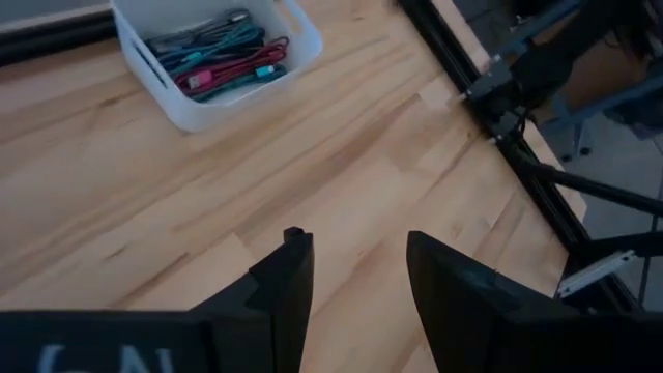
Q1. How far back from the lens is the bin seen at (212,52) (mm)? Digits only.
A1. 386

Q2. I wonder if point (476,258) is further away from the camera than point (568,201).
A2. nope

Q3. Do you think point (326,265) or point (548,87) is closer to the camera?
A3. point (326,265)

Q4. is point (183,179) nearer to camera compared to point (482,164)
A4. yep

